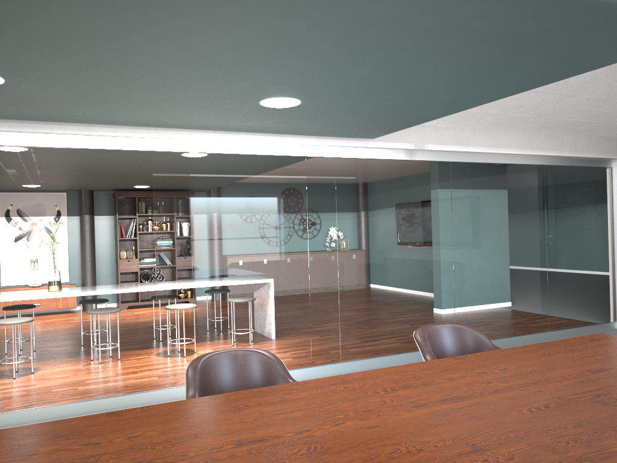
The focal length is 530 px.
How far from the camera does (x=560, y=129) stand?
17.6 ft

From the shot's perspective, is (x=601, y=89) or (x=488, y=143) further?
(x=488, y=143)

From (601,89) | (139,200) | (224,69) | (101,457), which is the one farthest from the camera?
(139,200)

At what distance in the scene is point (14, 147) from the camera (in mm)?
4547

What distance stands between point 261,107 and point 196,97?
17.8 inches

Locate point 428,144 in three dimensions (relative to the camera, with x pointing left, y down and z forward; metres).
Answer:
(-1.12, -0.80, 4.96)

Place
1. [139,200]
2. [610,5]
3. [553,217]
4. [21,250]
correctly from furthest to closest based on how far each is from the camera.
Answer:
[139,200]
[21,250]
[553,217]
[610,5]

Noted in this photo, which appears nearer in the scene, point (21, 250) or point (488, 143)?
point (488, 143)

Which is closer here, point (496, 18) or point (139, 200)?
point (496, 18)

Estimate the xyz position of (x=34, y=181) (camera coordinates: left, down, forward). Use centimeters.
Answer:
(376, -69, 734)

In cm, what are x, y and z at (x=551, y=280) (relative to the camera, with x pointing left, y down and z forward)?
(-261, 53, 575)

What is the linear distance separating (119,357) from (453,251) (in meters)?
3.49

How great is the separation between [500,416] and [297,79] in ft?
6.25

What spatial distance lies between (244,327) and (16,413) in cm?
167

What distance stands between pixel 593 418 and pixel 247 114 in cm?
272

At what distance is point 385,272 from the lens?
191 inches

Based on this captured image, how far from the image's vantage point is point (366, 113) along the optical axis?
11.9 ft

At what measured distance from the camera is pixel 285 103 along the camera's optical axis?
3223mm

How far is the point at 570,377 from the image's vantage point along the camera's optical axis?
1.89 metres

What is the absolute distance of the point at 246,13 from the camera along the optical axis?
75.0 inches

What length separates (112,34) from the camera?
6.77 ft

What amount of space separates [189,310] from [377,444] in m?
2.97

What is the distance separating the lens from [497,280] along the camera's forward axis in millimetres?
5432
